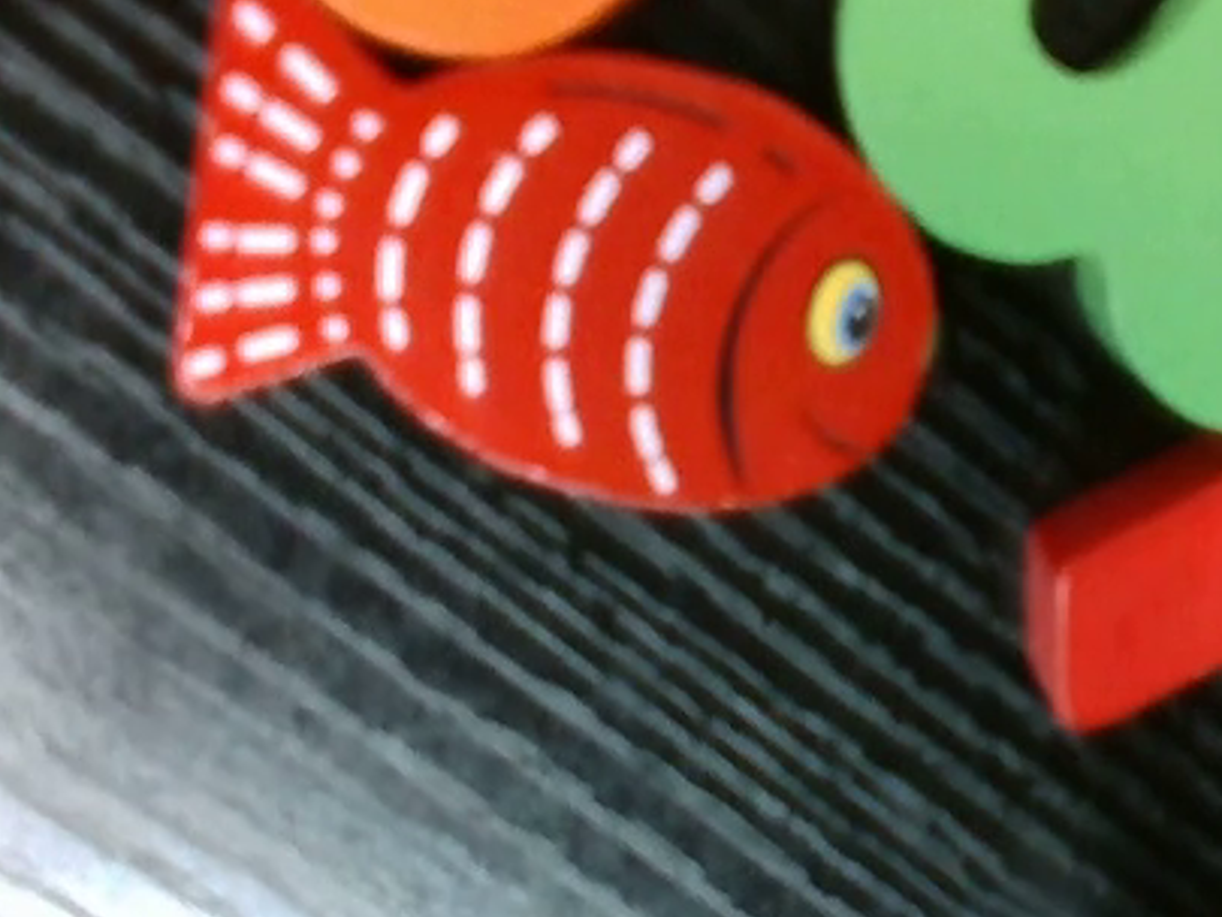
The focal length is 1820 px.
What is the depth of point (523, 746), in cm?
11.6
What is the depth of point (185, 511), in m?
0.11
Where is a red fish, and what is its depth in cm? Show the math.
Position in the image: (553, 272)
Endpoints: (192, 190), (933, 343)
Span in the image = √((933 - 192)² + (343 - 190)²) = 757 px
Real span ≈ 3.8 cm
Distance = focal length · real span / span in the image = 1820 · 3.8 / 757 = 9.1 cm
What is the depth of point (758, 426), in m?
0.10
